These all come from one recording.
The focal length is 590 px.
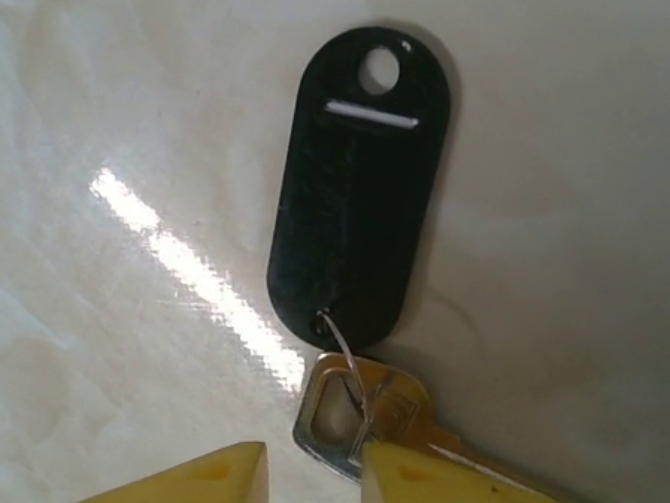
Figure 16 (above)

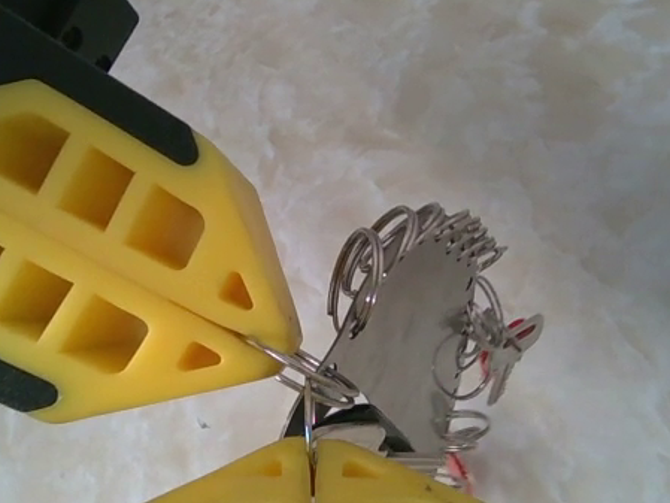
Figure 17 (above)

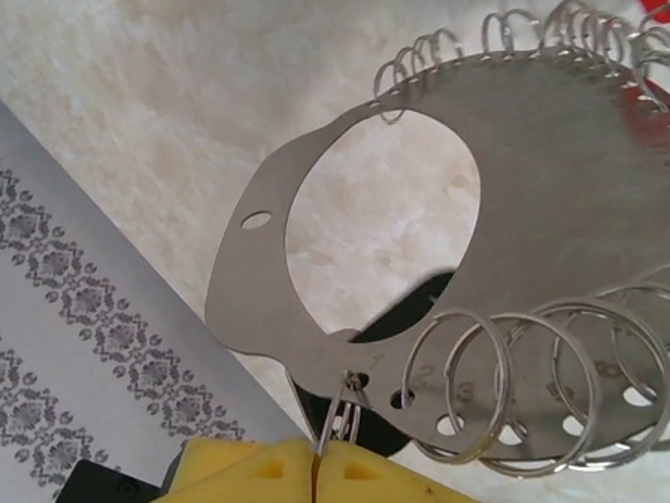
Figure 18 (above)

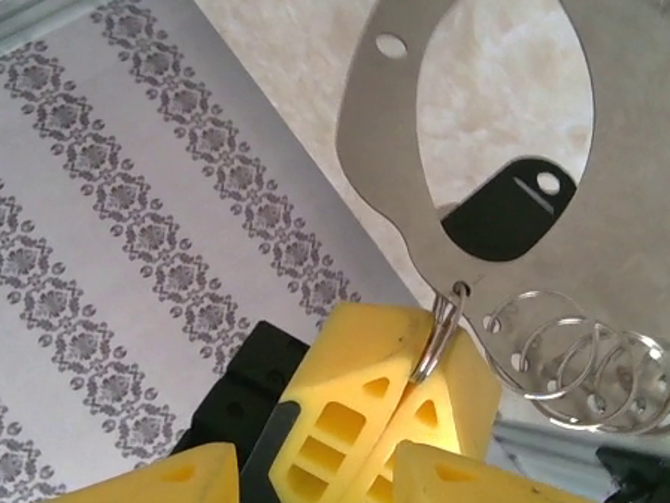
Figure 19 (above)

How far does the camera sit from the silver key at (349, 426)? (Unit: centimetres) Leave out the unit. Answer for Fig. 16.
9.7
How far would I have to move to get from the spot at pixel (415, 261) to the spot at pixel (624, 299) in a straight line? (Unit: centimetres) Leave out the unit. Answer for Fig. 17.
20.6
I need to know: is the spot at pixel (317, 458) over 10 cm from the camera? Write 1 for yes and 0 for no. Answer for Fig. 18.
0
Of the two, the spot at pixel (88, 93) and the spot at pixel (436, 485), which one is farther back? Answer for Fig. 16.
spot at pixel (88, 93)
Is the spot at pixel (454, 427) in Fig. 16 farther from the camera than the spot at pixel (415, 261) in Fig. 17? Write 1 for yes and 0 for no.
0
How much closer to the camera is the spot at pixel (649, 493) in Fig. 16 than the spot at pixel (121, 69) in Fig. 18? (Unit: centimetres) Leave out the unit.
35.8
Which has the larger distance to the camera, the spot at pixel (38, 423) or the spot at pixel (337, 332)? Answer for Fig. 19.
spot at pixel (38, 423)
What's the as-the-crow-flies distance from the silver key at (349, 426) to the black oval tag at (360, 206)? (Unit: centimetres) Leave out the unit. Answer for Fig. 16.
3.7
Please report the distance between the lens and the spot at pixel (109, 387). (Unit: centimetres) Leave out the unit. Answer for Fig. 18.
68.0
